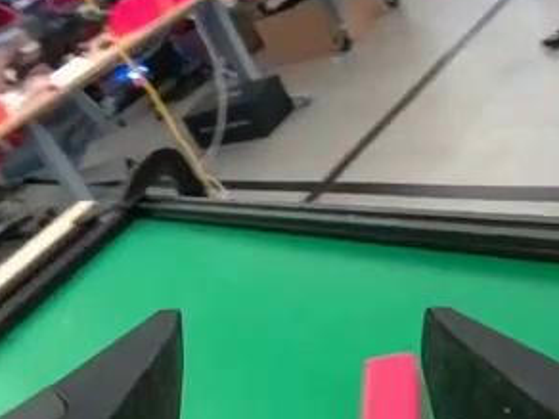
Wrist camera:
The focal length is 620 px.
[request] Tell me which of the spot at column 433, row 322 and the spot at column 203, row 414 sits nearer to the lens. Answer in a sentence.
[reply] The spot at column 433, row 322 and the spot at column 203, row 414 differ in depth, and the closer of them is the spot at column 433, row 322.
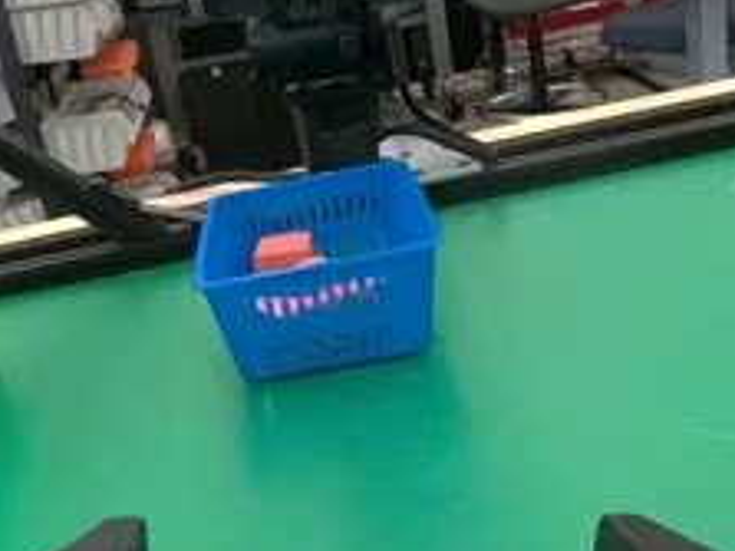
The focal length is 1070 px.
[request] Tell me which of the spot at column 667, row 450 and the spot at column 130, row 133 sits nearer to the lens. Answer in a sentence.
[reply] The spot at column 667, row 450 and the spot at column 130, row 133 differ in depth, and the closer of them is the spot at column 667, row 450.
